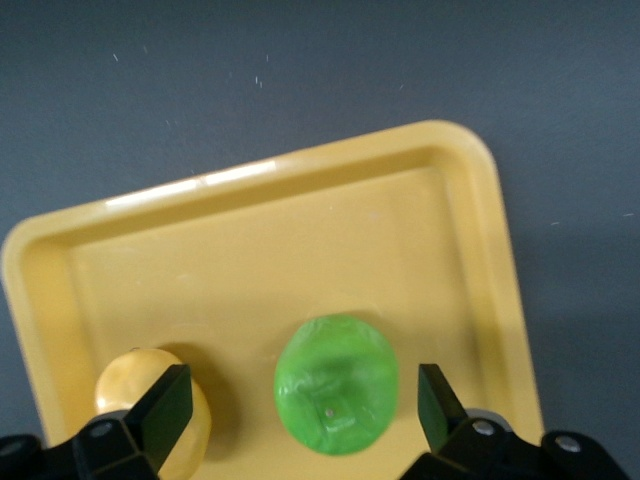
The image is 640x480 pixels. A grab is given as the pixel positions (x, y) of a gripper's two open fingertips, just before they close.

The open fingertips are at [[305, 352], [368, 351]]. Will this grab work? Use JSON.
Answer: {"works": false, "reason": "too_narrow"}

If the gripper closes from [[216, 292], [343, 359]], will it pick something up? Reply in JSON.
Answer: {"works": false, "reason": "finger_hits_object"}

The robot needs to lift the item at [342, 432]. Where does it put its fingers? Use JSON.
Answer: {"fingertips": [[260, 362], [414, 390]]}

